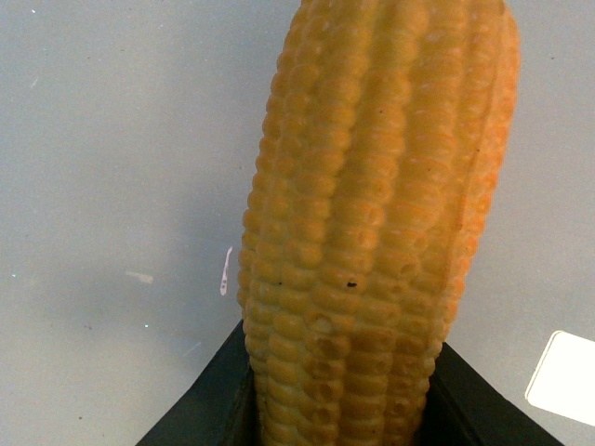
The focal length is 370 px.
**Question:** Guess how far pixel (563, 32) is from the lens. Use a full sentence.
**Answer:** Pixel (563, 32) is at a depth of 11.0 cm.

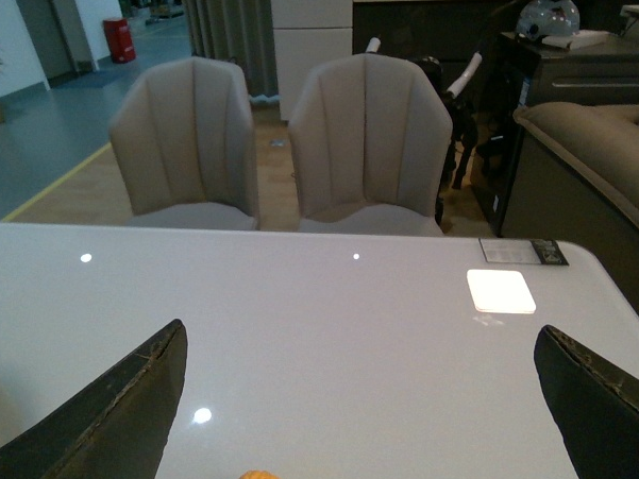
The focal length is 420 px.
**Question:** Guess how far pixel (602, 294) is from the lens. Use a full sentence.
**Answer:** Pixel (602, 294) is at a depth of 64.3 cm.

